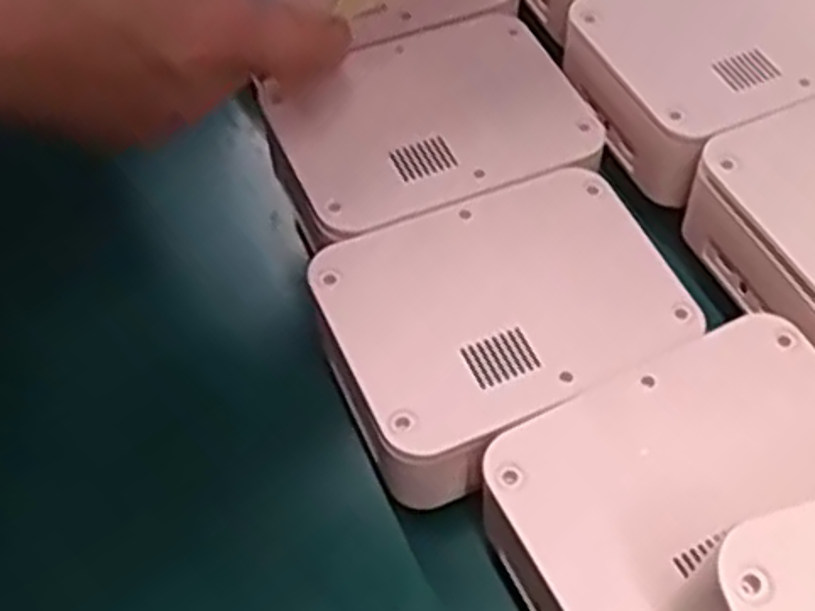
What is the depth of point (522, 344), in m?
0.36
